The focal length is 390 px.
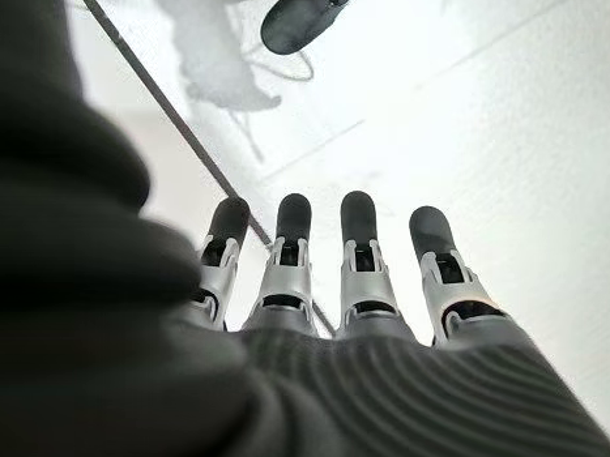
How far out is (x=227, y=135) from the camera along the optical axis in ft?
1.808

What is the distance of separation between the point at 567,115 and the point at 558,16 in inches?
4.96

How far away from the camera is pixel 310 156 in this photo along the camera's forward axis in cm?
56.0

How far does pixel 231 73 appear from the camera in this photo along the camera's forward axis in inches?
20.49

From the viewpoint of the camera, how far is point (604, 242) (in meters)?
0.589

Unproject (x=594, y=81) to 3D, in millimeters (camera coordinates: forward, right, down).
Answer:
(509, 376, -192)

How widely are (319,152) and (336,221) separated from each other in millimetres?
110

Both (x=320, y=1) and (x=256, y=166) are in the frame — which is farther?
(x=256, y=166)

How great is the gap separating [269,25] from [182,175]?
21.6cm

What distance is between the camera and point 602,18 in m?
0.482

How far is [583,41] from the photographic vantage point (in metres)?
0.492

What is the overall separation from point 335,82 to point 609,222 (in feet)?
1.459

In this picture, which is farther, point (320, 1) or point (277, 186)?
point (277, 186)

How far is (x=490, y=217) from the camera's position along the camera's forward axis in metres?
0.582

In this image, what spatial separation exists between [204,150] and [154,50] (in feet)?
0.485

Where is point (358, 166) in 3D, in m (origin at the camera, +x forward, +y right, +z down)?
(0.563, 0.077, -0.091)

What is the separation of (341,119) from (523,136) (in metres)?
0.248

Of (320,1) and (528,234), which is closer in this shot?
(320,1)

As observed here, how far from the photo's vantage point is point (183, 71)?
52.0cm

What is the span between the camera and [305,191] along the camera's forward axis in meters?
0.579

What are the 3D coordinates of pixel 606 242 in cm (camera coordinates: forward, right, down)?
(58.8, 44.3, 1.9)
